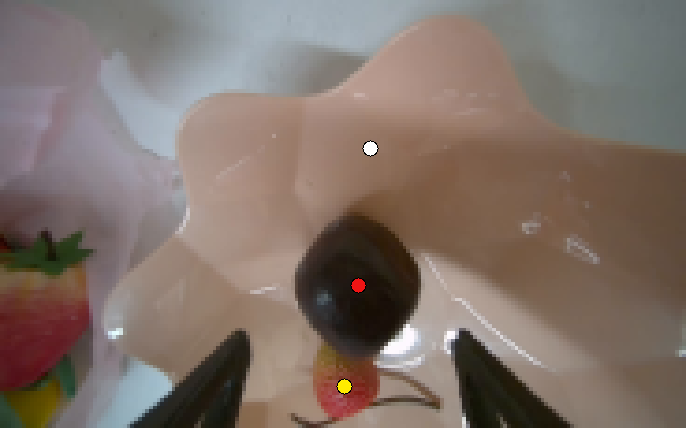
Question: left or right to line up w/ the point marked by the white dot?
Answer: right

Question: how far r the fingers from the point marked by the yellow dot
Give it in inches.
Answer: 2.2

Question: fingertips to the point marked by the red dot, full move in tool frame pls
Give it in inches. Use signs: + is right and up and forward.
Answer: [0.2, 0.6, 0.6]

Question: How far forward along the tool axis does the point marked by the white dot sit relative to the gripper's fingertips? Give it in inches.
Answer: 2.0

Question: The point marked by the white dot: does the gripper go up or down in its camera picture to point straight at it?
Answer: up

